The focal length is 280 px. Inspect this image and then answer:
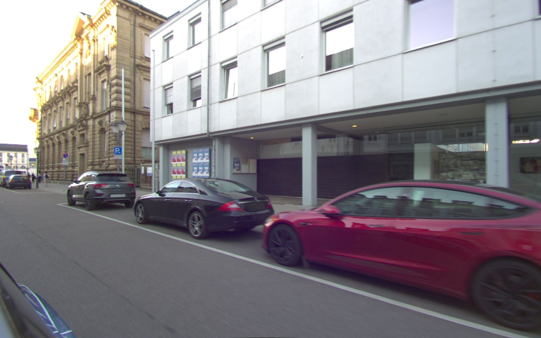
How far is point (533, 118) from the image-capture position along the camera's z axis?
392 inches

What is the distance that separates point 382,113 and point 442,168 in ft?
11.3

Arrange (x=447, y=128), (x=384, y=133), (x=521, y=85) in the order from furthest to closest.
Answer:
(x=384, y=133), (x=447, y=128), (x=521, y=85)

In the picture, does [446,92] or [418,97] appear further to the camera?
[418,97]

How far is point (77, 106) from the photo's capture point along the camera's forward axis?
33395 millimetres

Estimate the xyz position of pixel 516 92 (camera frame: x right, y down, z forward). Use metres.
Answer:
(6.77, -1.98, 7.61)

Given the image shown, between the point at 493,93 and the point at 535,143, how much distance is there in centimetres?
543

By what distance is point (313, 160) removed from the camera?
39.5 ft

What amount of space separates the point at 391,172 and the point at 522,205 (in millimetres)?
11587

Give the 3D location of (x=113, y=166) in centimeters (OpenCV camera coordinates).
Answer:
(-1405, -17, 2591)

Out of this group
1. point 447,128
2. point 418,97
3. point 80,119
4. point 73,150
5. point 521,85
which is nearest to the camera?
point 521,85

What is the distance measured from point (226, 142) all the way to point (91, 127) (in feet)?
70.1

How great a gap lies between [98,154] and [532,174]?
33.2 meters

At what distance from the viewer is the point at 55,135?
136ft

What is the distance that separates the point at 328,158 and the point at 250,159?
503 cm

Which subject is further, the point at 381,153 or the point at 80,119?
the point at 80,119

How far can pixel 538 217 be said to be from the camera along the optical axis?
2.78 metres

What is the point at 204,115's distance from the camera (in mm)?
16380

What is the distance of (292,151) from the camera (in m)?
16.2

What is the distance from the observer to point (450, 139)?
16.0m

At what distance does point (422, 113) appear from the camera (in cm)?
997

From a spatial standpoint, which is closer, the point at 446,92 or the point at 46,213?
the point at 446,92

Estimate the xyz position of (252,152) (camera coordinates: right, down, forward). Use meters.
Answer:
(-0.88, -0.95, 17.50)
